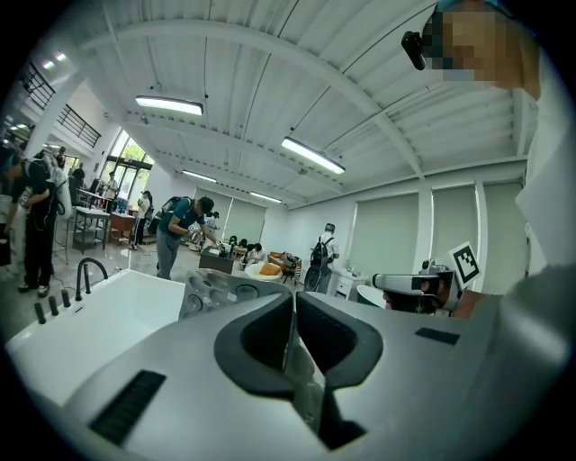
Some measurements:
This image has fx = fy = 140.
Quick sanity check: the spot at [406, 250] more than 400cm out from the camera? no
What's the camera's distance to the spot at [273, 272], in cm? It's 321.5cm away.
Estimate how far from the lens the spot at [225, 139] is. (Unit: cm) Looks like 212.9cm.
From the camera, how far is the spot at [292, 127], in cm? 183.0cm, roughly.
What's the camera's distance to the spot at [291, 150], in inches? Estimated at 95.5in.
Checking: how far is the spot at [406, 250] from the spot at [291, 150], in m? approx 2.811m
